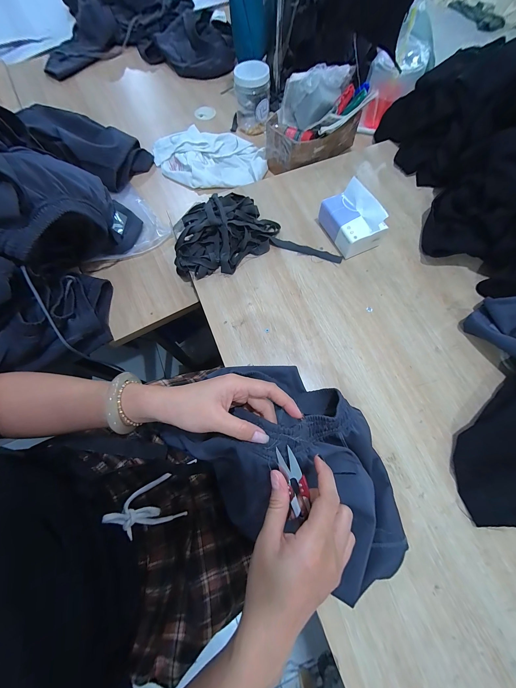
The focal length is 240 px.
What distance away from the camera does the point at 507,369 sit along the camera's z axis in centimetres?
44.4

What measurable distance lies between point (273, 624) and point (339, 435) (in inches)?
7.80

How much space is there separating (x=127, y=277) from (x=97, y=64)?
3.186ft

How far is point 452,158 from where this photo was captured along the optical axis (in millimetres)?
533

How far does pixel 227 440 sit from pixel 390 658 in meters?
0.362

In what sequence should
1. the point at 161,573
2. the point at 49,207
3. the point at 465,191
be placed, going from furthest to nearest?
the point at 465,191
the point at 49,207
the point at 161,573

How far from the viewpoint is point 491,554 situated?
0.354m

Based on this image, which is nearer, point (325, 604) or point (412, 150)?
point (325, 604)

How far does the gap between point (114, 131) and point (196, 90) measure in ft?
1.223

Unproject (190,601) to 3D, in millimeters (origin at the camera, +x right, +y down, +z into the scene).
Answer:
(-89, 343, 329)

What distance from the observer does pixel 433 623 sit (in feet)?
1.081

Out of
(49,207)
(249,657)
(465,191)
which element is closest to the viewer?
(249,657)

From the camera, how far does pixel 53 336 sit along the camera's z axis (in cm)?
44.1

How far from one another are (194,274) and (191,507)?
0.415 meters

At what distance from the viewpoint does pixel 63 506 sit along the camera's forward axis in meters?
0.280

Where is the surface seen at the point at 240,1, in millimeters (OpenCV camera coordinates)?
(-40, -779, 549)

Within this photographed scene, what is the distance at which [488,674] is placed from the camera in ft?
1.021

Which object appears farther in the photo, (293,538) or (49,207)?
(49,207)

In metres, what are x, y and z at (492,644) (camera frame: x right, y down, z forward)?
(0.303, 0.389, 0.323)

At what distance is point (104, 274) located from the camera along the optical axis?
0.569m

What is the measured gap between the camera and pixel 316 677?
33.60 inches

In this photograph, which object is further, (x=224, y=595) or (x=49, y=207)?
(x=49, y=207)

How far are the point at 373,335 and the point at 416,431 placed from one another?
6.90 inches
